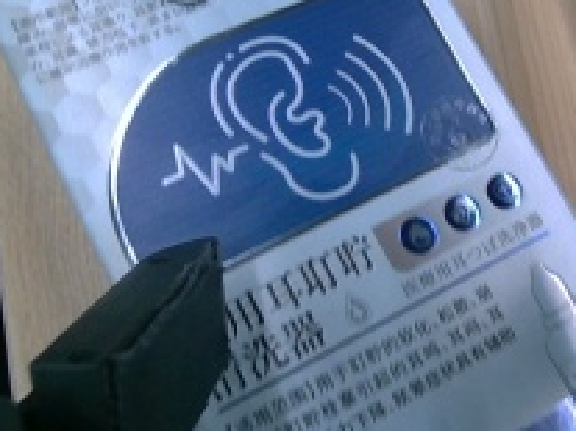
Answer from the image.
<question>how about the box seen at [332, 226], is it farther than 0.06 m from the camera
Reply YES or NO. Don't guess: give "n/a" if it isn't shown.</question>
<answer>YES.</answer>
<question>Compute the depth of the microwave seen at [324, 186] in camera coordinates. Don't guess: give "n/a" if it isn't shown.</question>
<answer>n/a</answer>
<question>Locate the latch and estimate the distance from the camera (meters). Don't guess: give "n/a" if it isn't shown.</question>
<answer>n/a</answer>
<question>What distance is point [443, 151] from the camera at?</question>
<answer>Depth: 0.129 m.</answer>
